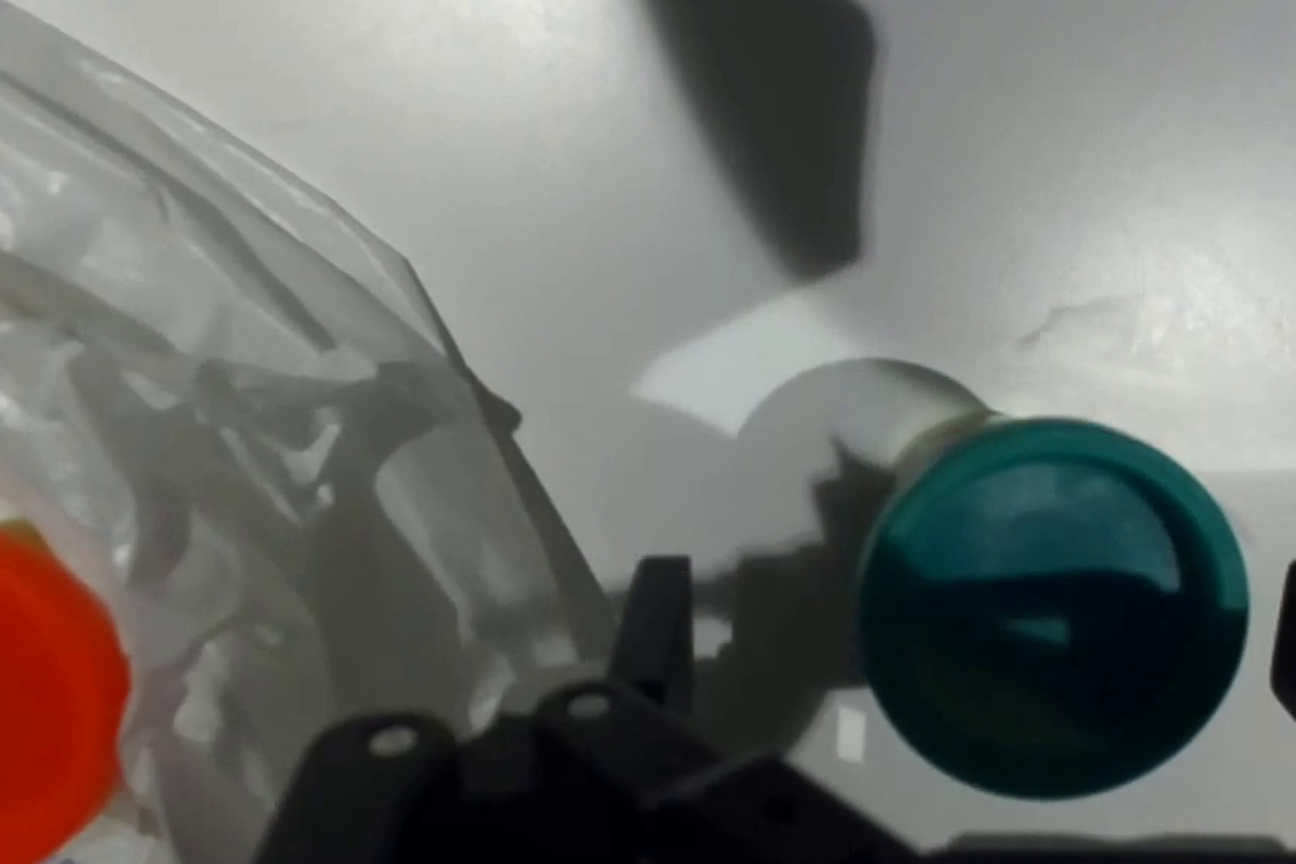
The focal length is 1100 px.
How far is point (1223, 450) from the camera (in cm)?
19.4
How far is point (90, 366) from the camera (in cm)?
13.2
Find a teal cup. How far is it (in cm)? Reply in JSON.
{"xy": [1053, 583], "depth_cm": 14.7}
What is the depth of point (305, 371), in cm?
16.7
